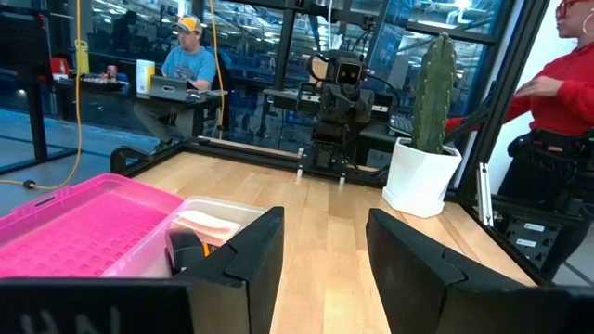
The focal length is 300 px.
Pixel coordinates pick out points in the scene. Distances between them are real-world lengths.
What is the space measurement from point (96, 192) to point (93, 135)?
153.78 inches

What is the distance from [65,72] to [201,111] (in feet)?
3.583

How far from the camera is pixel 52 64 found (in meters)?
2.387

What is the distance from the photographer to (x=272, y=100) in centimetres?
132.4

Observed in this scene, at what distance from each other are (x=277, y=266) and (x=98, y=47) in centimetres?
405.0

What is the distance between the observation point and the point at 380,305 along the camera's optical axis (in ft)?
1.231

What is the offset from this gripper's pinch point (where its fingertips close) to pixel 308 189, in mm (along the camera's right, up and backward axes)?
(11, -27, -591)

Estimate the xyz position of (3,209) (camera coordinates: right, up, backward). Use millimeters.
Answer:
(-2124, -282, -2134)

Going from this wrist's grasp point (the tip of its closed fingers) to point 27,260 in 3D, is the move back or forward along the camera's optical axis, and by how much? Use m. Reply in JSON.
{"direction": "forward", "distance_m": 0.230}

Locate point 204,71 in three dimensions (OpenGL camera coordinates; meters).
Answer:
(-0.793, 0.819, -2.502)

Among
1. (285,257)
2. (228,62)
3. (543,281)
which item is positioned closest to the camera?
(285,257)

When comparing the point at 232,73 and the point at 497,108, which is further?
the point at 232,73

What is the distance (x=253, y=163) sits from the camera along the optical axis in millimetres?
814

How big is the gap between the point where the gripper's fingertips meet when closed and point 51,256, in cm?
39.8

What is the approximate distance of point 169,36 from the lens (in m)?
3.269

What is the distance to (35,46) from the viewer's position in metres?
2.330

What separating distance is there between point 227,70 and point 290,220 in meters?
3.067

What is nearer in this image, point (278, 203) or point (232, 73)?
point (278, 203)

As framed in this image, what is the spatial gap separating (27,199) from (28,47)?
3.888ft

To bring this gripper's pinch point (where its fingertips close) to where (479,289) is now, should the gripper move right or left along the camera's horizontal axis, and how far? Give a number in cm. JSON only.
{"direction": "right", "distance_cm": 1.9}

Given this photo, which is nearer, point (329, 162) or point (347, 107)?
point (347, 107)

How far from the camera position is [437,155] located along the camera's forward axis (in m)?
0.609

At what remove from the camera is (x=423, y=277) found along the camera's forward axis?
65mm

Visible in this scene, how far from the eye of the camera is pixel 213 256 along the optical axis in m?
0.069

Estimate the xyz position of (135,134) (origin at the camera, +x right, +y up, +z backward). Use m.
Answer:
(-2.040, 0.444, -3.704)

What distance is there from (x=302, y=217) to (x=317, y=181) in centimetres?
21.6

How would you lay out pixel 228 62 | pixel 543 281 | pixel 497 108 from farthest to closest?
1. pixel 228 62
2. pixel 497 108
3. pixel 543 281
